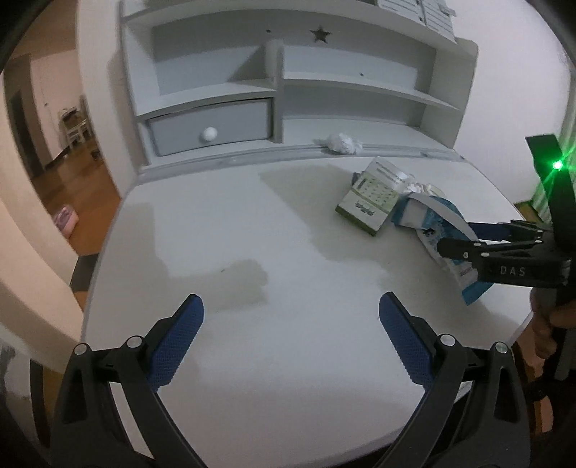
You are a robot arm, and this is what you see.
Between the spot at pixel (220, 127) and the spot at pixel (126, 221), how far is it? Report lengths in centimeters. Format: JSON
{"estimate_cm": 22.4}

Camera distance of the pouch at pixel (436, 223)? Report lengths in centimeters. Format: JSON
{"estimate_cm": 20.3}

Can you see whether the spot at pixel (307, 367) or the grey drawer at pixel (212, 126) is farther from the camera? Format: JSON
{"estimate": "grey drawer at pixel (212, 126)"}

